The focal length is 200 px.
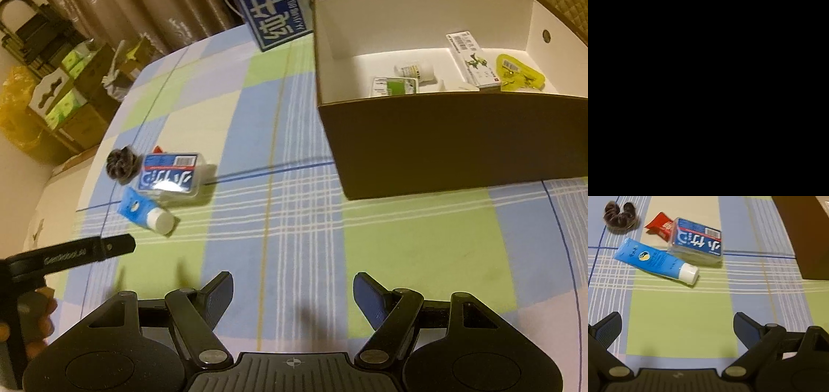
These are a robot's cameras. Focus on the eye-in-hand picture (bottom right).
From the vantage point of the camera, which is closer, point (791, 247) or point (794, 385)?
point (794, 385)

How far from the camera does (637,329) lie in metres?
0.251

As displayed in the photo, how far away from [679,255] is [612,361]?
9.68 inches

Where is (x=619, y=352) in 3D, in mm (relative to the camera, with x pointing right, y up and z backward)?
(-111, -79, -230)

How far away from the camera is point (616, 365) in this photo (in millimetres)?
63

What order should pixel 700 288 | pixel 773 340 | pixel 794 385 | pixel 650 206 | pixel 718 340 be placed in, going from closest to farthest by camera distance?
1. pixel 794 385
2. pixel 773 340
3. pixel 718 340
4. pixel 700 288
5. pixel 650 206

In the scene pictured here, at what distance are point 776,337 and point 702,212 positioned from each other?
33.6 cm

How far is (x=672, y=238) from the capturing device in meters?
0.275

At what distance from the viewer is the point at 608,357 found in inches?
2.64

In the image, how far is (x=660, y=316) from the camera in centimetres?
26.6

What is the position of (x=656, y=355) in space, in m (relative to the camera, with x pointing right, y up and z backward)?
(-0.063, -0.080, -0.241)

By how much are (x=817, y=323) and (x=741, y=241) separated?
8.06 inches

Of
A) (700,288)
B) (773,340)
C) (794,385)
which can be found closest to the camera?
(794,385)

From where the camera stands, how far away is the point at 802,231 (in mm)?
337

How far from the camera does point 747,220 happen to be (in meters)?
0.385

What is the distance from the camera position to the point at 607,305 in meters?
0.255

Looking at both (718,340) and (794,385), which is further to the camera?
(718,340)

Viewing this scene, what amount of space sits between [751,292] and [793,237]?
16.3cm

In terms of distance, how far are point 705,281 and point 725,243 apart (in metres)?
0.088

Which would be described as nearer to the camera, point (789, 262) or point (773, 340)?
point (773, 340)

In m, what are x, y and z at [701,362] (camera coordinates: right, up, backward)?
(-0.007, -0.090, -0.248)

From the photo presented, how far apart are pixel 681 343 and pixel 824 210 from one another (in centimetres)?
30.0

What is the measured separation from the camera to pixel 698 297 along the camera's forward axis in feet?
0.956
